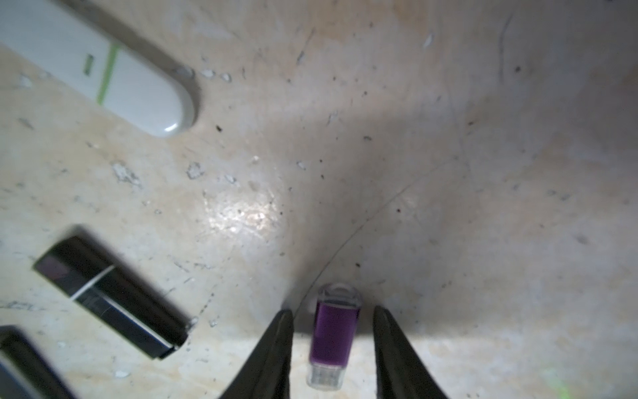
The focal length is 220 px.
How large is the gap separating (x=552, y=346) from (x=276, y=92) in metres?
0.151

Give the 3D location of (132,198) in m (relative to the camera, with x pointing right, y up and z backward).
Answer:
(-0.067, -0.001, -0.078)

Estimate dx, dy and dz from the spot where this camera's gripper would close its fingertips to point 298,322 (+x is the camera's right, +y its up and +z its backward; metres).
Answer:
(-0.011, 0.000, -0.001)

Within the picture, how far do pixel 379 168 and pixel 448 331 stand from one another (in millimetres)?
76

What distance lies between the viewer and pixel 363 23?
6.0 cm

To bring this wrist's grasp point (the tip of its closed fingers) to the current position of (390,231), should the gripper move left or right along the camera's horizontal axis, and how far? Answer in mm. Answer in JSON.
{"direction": "right", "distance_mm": 24}

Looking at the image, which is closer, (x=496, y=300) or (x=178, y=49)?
(x=178, y=49)

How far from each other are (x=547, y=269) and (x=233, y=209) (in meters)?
0.120

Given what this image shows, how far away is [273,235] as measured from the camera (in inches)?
3.24

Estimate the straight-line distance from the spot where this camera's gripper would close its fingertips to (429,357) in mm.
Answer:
52

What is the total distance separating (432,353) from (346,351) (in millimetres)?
41

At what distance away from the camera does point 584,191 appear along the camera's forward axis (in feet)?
0.246

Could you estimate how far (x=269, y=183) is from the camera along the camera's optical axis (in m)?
0.076

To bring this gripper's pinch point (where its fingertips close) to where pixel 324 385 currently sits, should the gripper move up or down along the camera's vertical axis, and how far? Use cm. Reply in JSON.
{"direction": "down", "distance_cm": 2.8}

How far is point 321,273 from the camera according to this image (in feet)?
0.287

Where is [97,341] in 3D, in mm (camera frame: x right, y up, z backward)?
(-103, -62, -102)

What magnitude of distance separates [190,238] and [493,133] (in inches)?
4.28

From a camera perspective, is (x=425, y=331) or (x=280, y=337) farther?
(x=425, y=331)

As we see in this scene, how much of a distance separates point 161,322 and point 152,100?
0.260ft

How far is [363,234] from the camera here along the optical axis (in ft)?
0.268

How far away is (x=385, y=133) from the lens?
70 millimetres

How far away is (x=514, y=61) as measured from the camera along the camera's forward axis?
0.063 metres

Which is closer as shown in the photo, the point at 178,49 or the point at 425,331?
the point at 178,49

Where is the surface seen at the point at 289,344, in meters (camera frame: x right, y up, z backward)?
(-0.013, -0.056, -0.090)

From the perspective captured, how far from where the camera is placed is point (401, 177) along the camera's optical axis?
0.074 m
